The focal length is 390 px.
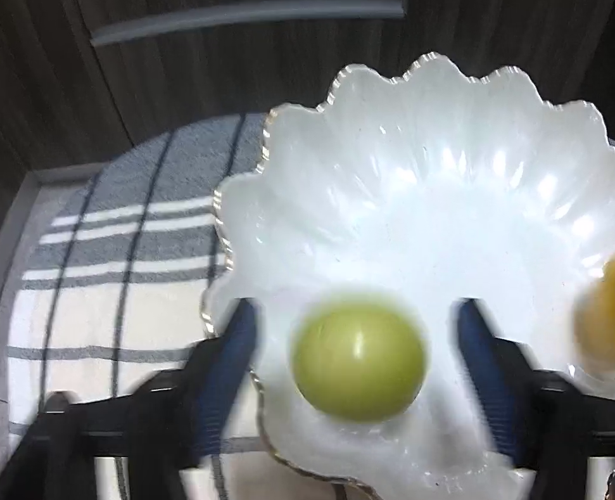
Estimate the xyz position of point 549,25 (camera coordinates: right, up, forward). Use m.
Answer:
(0.453, 0.422, 0.542)

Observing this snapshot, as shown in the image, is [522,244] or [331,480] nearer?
[331,480]

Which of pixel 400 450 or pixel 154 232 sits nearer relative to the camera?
pixel 400 450

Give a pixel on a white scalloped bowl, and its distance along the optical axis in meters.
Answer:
[424, 187], 0.258 meters

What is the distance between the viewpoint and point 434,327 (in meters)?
0.212

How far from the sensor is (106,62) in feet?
2.049

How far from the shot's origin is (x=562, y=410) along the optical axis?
0.063 m

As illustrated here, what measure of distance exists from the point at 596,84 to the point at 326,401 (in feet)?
2.604

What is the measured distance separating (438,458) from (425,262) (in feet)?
0.393

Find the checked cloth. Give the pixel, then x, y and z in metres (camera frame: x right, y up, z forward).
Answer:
[120,282], at (-0.128, -0.025, 0.245)

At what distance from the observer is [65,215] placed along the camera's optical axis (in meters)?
0.279

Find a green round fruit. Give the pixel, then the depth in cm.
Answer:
(357,360), 12.9 cm

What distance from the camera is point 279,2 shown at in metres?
0.553

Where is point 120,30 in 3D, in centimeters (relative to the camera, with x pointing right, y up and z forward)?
(-36.0, 38.4, 57.4)

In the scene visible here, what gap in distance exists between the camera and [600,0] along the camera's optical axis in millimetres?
461

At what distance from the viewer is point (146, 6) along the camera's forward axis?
0.538 metres

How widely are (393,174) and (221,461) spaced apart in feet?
0.688

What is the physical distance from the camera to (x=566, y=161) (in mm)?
228

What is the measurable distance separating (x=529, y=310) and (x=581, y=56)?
0.698 meters

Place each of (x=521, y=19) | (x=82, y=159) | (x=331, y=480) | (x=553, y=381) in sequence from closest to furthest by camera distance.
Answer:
1. (x=553, y=381)
2. (x=331, y=480)
3. (x=521, y=19)
4. (x=82, y=159)
